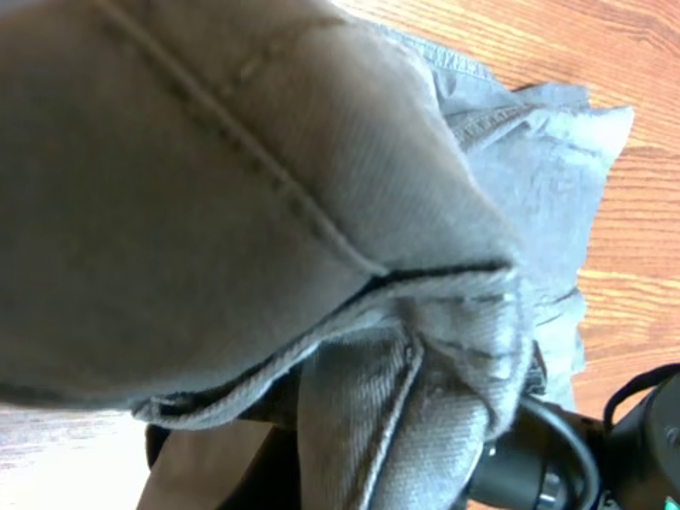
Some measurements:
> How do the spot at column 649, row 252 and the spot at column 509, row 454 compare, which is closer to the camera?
Should be the spot at column 509, row 454.
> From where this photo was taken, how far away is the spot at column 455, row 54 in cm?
Somewhere near 31.7 cm.
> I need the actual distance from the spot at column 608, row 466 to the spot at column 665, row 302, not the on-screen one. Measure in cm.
roughly 35.5 cm
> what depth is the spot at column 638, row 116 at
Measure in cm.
It's about 40.7 cm away.
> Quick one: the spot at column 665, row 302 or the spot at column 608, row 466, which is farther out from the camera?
My answer is the spot at column 665, row 302.
